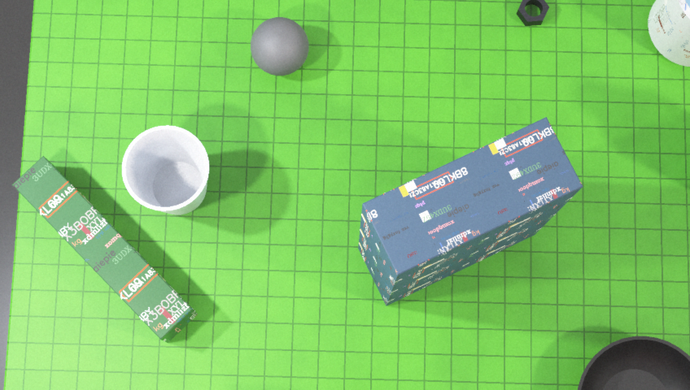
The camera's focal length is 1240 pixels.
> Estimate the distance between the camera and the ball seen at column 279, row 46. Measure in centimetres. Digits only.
111.6
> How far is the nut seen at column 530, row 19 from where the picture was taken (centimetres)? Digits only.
116.2
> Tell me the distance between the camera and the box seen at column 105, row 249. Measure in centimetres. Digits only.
108.8
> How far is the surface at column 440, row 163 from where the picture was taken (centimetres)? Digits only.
115.0
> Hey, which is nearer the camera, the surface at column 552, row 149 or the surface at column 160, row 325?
surface at column 552, row 149
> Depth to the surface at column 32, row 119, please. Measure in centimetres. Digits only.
115.6
